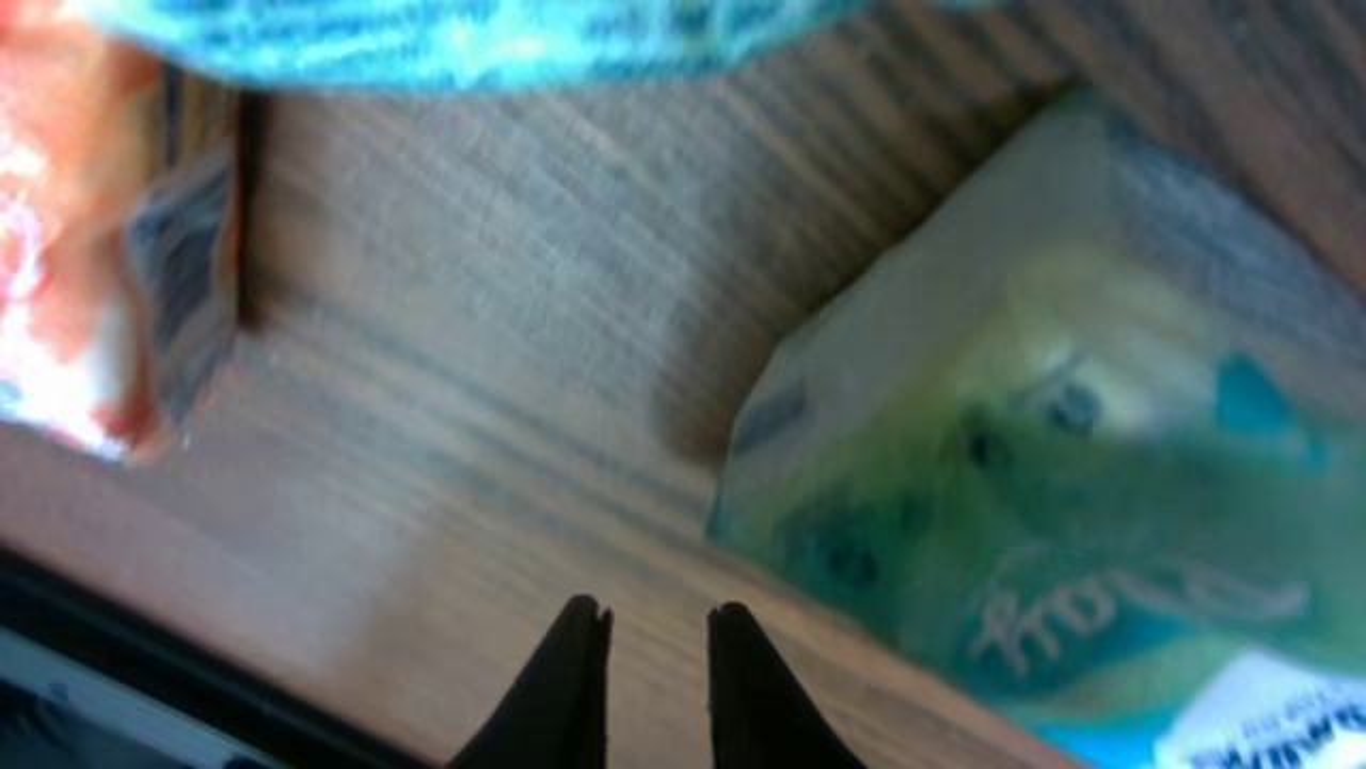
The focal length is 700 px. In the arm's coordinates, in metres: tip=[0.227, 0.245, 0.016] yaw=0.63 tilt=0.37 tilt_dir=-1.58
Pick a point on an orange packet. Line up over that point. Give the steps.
Orange packet: pixel (120, 214)
Spot straight below the gripper: (709, 505)
Offset right in the image: about -0.057 m
Offset up in the image: about 0.056 m
Image right, in the arm's axes = (cos(yaw), sin(yaw)) = (cos(0.63), sin(0.63)) = (0.808, 0.589)
Image up, in the arm's axes = (-sin(yaw), cos(yaw)) = (-0.589, 0.808)
Move = offset right * image right + offset up * image up = -0.057 * (0.808, 0.589) + 0.056 * (-0.589, 0.808) = (-0.079, 0.012) m
Target = tip + move = (0.227, 0.245) + (-0.079, 0.012) = (0.148, 0.257) m
Distance to move = sqrt((-0.079)^2 + 0.012^2) = 0.080 m
Lined up before moving (within 0.02 m)? 0.080 >= 0.02, so no
